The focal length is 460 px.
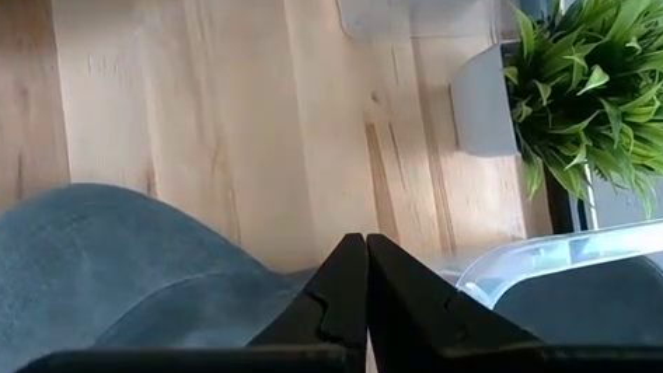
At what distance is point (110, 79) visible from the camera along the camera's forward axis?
0.26 metres

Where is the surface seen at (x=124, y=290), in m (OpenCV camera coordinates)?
(-0.100, 0.050, 0.217)

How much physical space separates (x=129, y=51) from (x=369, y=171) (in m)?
0.16

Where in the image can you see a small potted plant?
[586, 75]

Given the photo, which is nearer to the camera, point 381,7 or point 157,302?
point 157,302

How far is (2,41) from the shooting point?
0.24 metres

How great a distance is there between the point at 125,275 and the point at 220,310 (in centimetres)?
5.1

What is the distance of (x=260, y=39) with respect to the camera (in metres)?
0.28

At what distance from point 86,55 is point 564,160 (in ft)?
0.86

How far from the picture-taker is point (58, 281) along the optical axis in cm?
20.8

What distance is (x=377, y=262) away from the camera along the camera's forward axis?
8.8cm

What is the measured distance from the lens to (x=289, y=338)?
0.06 meters

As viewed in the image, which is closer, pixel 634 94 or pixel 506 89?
pixel 634 94

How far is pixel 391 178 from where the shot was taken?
30.6 cm

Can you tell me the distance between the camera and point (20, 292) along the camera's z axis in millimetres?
202

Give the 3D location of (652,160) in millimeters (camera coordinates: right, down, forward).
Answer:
(142, -12, 200)

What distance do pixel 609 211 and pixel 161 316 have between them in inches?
12.00

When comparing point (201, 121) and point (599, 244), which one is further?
point (201, 121)
